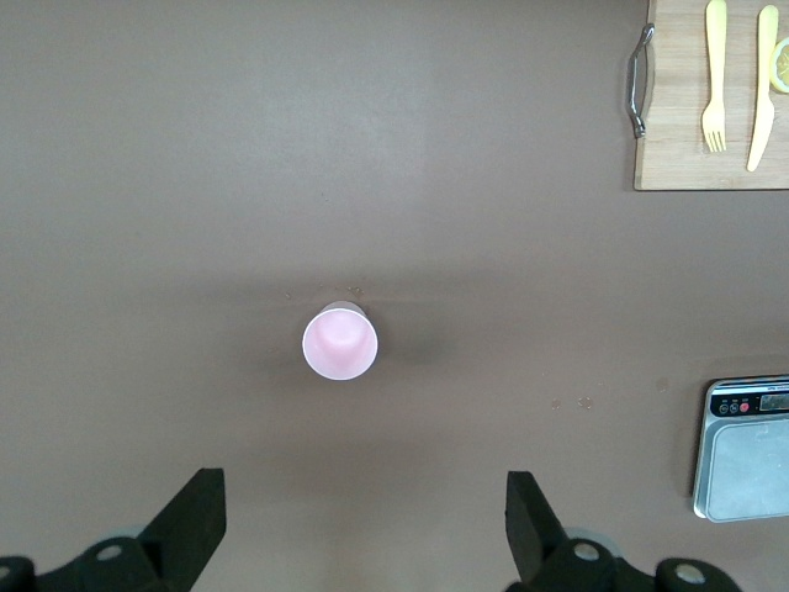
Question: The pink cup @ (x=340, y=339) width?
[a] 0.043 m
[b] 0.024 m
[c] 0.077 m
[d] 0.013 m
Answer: c

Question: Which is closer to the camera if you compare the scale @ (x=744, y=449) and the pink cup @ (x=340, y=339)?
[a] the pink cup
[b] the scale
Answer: a

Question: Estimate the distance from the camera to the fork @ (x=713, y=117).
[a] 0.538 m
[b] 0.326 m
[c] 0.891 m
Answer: a

